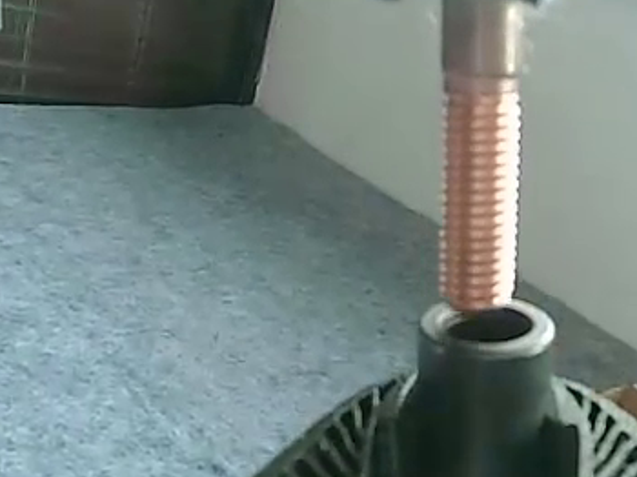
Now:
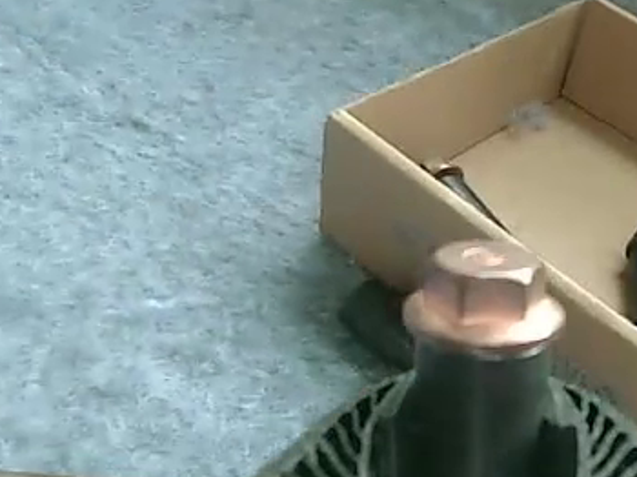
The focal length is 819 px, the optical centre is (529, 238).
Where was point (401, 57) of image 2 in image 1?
hidden
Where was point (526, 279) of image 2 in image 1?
moved
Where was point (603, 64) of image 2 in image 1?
hidden
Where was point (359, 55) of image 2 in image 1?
hidden
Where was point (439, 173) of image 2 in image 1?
out of view
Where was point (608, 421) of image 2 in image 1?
on the gripper
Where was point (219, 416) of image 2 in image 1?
out of view
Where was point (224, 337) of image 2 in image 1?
out of view
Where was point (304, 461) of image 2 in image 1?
on the gripper
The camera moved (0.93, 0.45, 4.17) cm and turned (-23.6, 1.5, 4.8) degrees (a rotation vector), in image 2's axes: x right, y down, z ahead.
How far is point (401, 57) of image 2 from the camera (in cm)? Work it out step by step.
In image 1: hidden, so can't triangulate
Depth by eye ~ 37.5 cm
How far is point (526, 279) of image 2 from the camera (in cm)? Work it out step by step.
In image 1: it moved, so can't triangulate
Depth by eye ~ 10.0 cm
